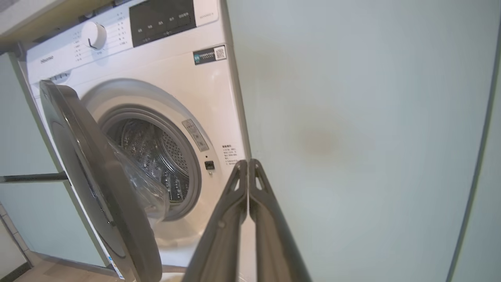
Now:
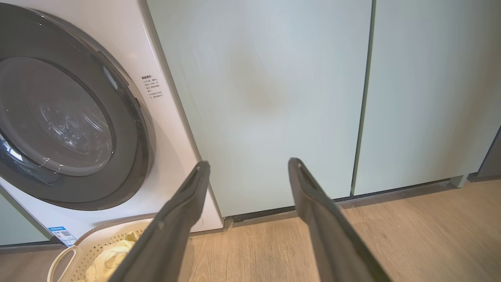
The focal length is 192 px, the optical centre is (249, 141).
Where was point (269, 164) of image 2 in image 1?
[341, 253]
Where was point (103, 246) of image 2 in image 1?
out of view
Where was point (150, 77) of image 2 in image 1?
[230, 147]
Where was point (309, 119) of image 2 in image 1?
[400, 211]
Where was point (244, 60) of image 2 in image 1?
[328, 140]
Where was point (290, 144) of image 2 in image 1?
[371, 235]
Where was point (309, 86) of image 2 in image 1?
[405, 175]
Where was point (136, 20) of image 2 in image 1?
[228, 96]
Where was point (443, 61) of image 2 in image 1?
out of view
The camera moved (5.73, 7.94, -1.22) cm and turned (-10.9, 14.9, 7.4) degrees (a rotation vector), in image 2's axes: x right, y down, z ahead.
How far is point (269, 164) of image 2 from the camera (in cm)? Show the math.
Same point in image 1: (341, 253)
Lens distortion: small
With the camera's turn undone = (341, 253) rotated by (10.9, -14.9, -7.4) degrees = (290, 194)
Shift in y = 194 − 164 = 30 px
Pixels from centre = 194 − 141 = 53 px
Depth = (focal length × move down − pixels from centre × move ahead) / shift = (192 × 7.94 − 53 × (-1.22)) / 30 = (1524.48 − (-64.66)) / 30 = 1589.14 / 30 = 53.0 cm
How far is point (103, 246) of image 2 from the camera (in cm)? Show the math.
Same point in image 1: out of view, so can't triangulate
Estimated depth ≈ 57.1 cm
